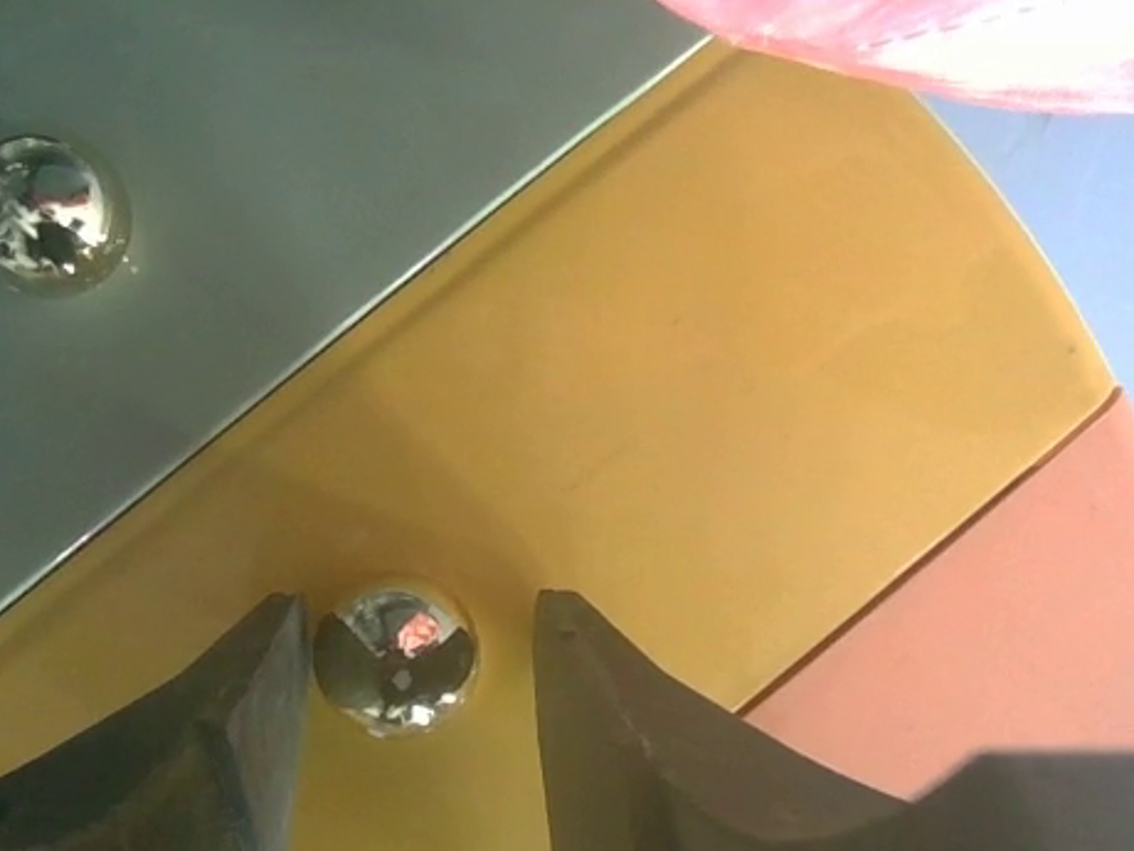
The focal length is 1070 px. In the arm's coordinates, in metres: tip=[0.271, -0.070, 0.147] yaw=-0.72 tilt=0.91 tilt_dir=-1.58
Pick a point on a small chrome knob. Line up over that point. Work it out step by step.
Small chrome knob: pixel (48, 213)
Spot straight below the gripper: (329, 503)
Gap right in the image ~ -0.003 m
Gap up in the image ~ 0.011 m
Image right, in the arm's axes = (cos(yaw), sin(yaw)) = (cos(-0.72), sin(-0.72)) = (0.752, -0.659)
Image up, in the arm's axes = (-sin(yaw), cos(yaw)) = (0.659, 0.752)
Move = gap right * image right + gap up * image up = -0.003 * (0.752, -0.659) + 0.011 * (0.659, 0.752) = (0.005, 0.010) m
Goal = tip + move = (0.271, -0.070) + (0.005, 0.010) = (0.276, -0.060) m
Distance to move = sqrt(0.005**2 + 0.010**2) = 0.011 m
Lined up to begin with (within 0.02 m)? 0.011 < 0.02, so yes
